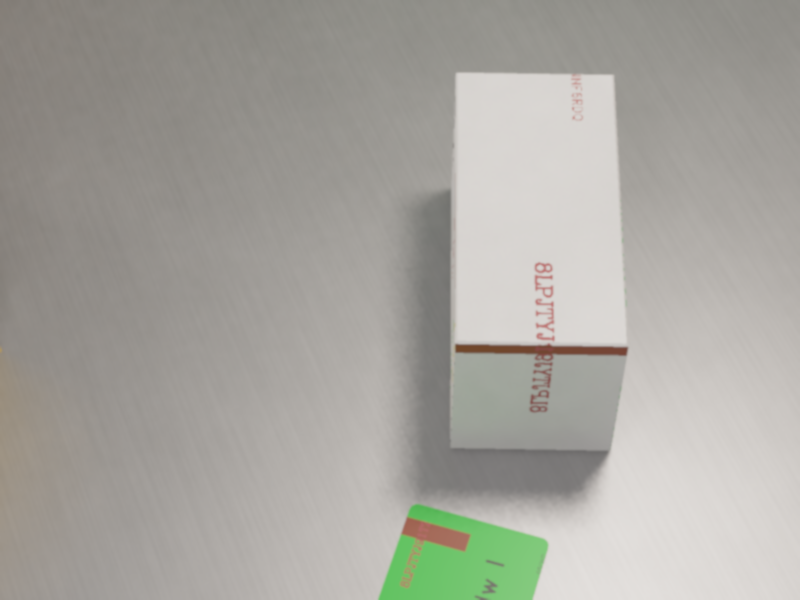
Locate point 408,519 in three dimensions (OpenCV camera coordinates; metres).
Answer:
(0.003, 0.082, 0.770)

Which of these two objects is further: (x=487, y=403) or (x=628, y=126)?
(x=628, y=126)

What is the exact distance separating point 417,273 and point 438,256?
0.012 meters

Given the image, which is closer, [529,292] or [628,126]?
[529,292]

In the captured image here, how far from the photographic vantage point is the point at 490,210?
76.2cm

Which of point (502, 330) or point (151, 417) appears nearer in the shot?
point (502, 330)

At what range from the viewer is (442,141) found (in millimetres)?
875

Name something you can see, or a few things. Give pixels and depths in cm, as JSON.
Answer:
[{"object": "box", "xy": [536, 263], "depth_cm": 74.8}]

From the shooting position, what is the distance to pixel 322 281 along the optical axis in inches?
32.81

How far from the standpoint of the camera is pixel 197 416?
0.797m

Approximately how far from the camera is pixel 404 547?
0.764 m

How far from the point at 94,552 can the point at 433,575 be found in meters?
0.126

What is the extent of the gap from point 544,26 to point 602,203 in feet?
0.564

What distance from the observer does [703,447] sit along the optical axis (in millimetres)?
790

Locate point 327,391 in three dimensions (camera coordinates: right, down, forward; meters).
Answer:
(-0.028, 0.036, 0.803)

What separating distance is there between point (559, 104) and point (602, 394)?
0.116 meters

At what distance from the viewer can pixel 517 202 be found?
764mm

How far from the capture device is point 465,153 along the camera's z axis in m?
0.777
